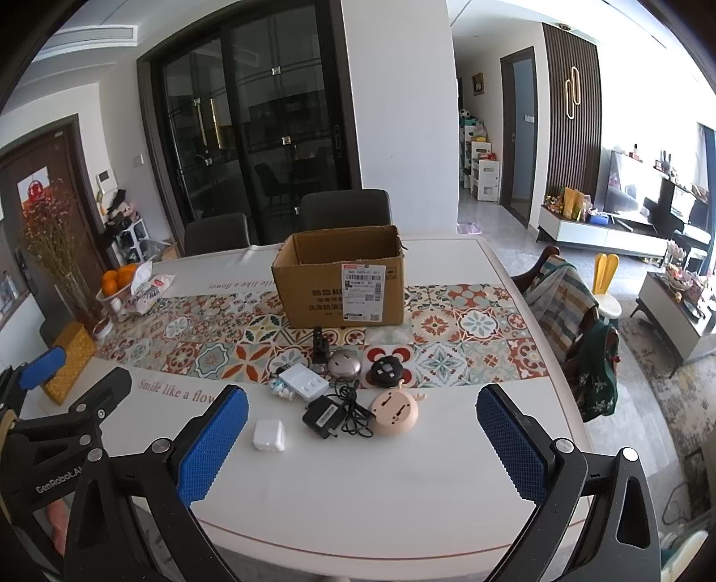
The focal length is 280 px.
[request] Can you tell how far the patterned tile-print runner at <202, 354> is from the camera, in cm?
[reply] 52.4 centimetres
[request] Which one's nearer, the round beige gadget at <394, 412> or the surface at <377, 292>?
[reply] The round beige gadget at <394, 412>
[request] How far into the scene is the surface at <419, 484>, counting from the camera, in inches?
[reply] 11.8 inches
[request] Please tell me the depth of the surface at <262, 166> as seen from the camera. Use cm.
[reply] 159.1 centimetres
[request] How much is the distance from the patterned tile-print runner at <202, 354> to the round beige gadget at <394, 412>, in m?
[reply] 0.430 metres
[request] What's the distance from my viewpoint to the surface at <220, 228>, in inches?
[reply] 38.6 inches
